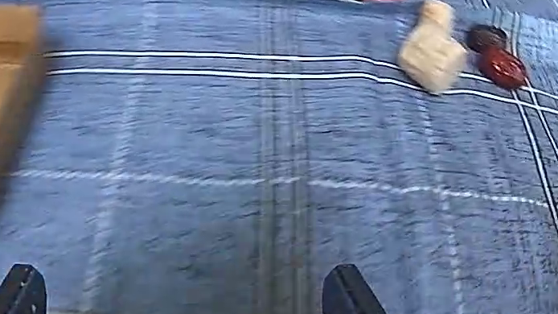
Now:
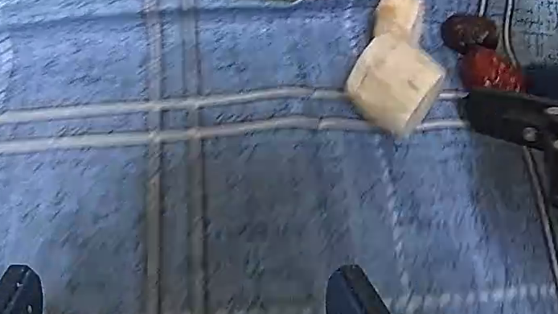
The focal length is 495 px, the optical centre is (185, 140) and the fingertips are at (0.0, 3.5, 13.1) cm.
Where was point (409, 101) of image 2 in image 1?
[441, 63]
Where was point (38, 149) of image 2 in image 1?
[179, 75]
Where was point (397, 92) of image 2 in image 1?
[432, 57]
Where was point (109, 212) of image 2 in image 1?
[234, 117]
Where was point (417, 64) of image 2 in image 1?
[447, 41]
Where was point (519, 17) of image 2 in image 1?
[524, 32]
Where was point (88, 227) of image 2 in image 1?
[218, 124]
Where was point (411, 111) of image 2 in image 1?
[442, 70]
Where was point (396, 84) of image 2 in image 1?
[432, 52]
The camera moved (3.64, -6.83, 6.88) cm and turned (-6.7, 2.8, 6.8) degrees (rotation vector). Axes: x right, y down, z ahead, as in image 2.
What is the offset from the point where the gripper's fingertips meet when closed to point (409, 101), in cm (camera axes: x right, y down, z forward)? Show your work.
Match in image 1: (441, 63)
Lens distortion: too large to triangulate
Depth by eye ≈ 16.1 cm
Right of the camera ≈ 7.9 cm
Down from the camera ≈ -1.4 cm
From the fingertips = (right, down, depth) - fingertips = (7.9, -1.4, 16.1) - (0.0, 3.5, 13.1) = (7.9, -4.9, 3.0) cm
If I closed now, would that point be between the fingertips? no
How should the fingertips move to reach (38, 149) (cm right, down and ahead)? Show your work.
Match in image 1: (179, 75)
Lens distortion: small
Without the rotation = (179, 75) rotated by (6.7, -2.8, -6.8) degrees = (143, 18)
Shift in y = 18 - 149 = -131 px
Pixels from centre = 18 - 140 = -122 px
Depth = (focal length · move down - pixels from centre · move ahead) / shift = (495 · (-6.83) - (-122) · 6.88) / (-131) = (-3380.85 - (-839.36)) / (-131) = -2541.49 / (-131) = 19.4 cm
Right of the camera ≈ -6.0 cm
Down from the camera ≈ 0.4 cm
From the fingertips = (right, down, depth) - fingertips = (-6.0, 0.4, 19.4) - (0.0, 3.5, 13.1) = (-6.0, -3.1, 6.3) cm
If I closed now, would that point be between the fingertips? no
